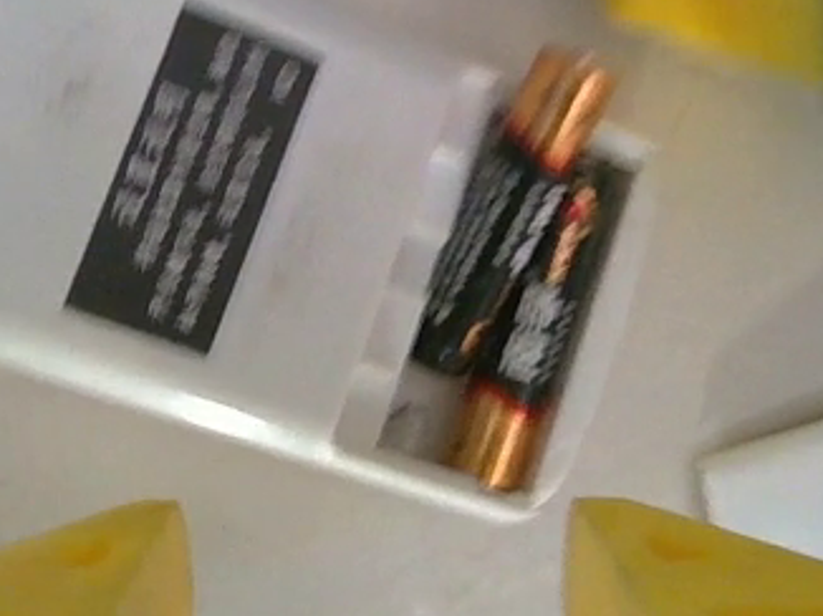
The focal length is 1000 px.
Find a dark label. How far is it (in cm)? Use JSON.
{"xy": [210, 142], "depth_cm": 11.4}
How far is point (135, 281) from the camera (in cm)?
11.1
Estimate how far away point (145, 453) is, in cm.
12.9
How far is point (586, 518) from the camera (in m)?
0.09
